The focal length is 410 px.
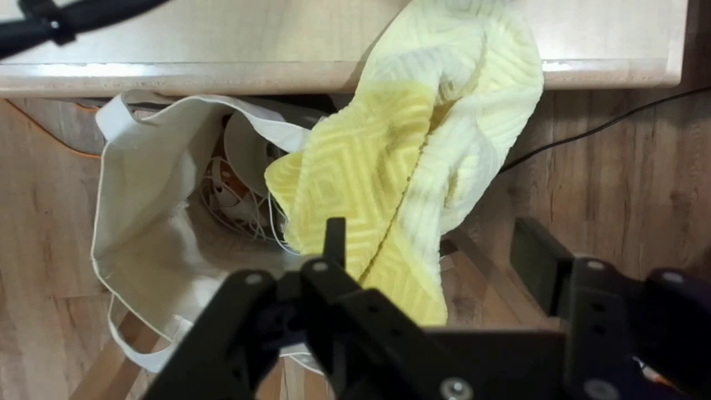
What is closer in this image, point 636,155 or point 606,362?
point 606,362

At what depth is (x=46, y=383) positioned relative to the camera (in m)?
1.191

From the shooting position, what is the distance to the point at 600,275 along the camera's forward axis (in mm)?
117

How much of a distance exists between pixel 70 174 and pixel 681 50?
126.9 centimetres

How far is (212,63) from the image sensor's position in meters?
0.352

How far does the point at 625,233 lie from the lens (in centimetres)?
126.8

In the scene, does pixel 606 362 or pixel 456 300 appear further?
pixel 456 300

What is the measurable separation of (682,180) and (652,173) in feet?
0.341

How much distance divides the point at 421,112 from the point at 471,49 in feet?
0.293

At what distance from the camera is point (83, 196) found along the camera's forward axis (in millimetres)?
1088

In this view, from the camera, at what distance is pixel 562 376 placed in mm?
76

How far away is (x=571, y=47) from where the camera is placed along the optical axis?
38.1 cm

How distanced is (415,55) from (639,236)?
1.284m

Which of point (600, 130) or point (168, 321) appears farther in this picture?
point (600, 130)

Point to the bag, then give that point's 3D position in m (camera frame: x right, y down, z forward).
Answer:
(138, 206), at (-0.206, 0.005, 0.384)

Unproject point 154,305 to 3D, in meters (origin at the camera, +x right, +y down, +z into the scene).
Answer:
(-0.192, 0.098, 0.385)

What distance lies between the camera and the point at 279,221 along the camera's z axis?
0.590 metres

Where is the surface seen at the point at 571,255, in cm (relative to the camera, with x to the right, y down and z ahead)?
(6.9, 1.8, 13.1)
